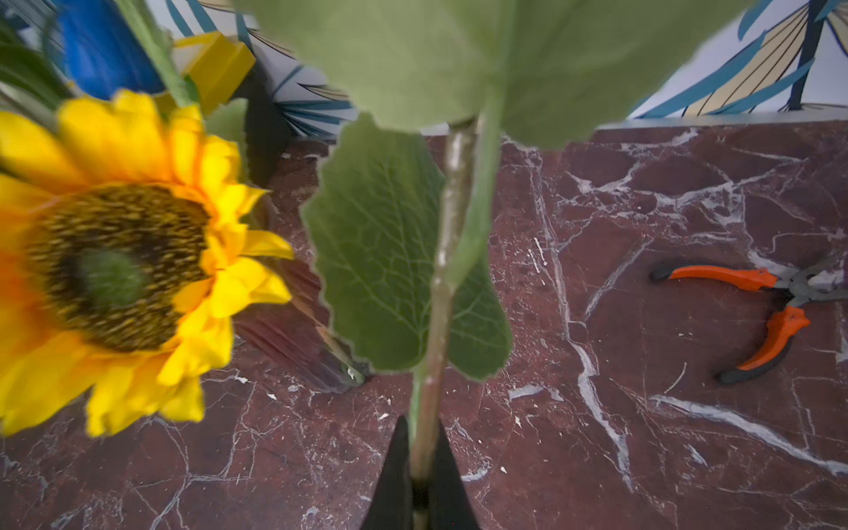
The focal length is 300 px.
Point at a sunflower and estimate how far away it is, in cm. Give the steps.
Location: (128, 244)
Edges: (146, 96), (146, 414)
Apparent size = 414 - 96 = 318 px
Physical size ≈ 9.3 cm
Depth = focal length * physical size / apparent size = 300 * 9.3 / 318 = 8.8 cm
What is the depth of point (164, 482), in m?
0.341
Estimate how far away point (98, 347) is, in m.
0.097
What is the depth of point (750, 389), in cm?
25.2
